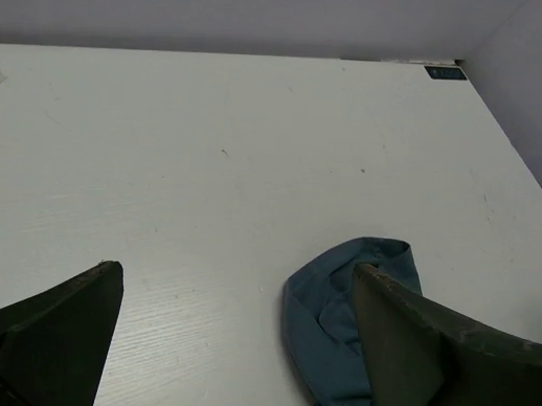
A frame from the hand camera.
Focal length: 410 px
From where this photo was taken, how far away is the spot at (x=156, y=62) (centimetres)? The camera is 53.7 cm from the spot at (x=156, y=62).
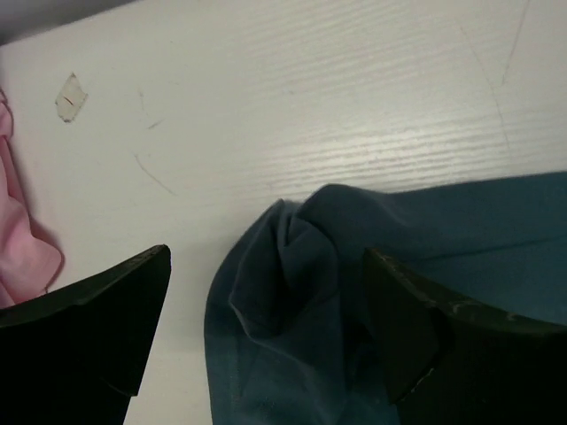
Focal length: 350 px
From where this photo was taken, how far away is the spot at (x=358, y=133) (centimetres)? The camera is 19.2 cm from the spot at (x=358, y=133).
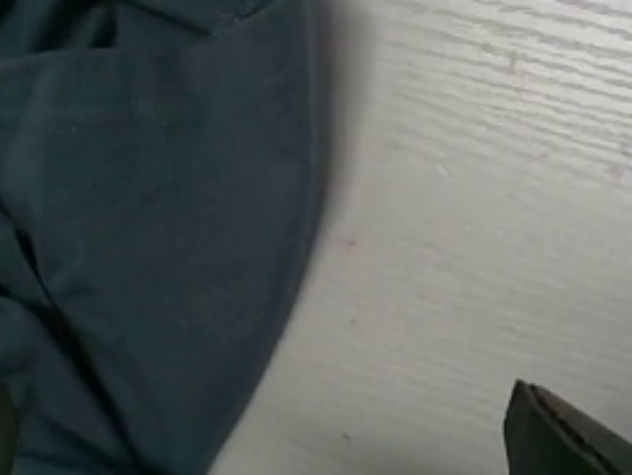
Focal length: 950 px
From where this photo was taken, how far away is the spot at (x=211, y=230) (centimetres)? The camera is 25.5 cm from the spot at (x=211, y=230).
